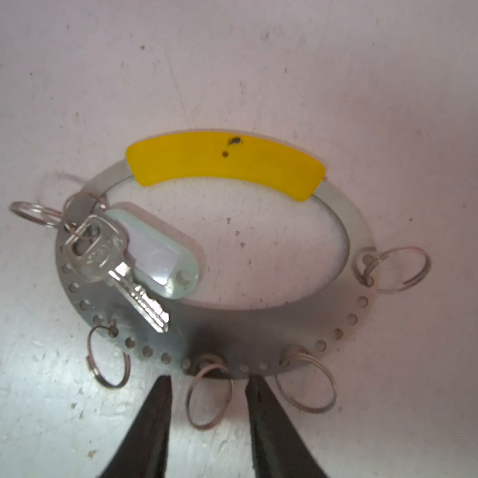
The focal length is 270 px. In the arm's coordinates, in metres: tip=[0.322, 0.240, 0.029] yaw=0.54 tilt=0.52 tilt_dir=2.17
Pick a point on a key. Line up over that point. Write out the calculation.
Key: pixel (97, 252)
Where the gripper would land: (204, 368)
Error right in the image ~ -0.046 m
Error up in the image ~ 0.046 m
Image right, in the arm's axes = (cos(yaw), sin(yaw)) = (cos(0.54), sin(0.54)) = (0.858, 0.514)
Image up, in the arm's axes = (-sin(yaw), cos(yaw)) = (-0.514, 0.858)
Move = error right * image right + error up * image up = -0.046 * (0.858, 0.514) + 0.046 * (-0.514, 0.858) = (-0.063, 0.016) m
New position = tip + move = (0.322, 0.240) + (-0.063, 0.016) = (0.259, 0.256) m
Distance to move = sqrt((-0.063)**2 + 0.016**2) = 0.065 m
Lined up before the move (within 0.02 m)? 0.065 >= 0.02, so no
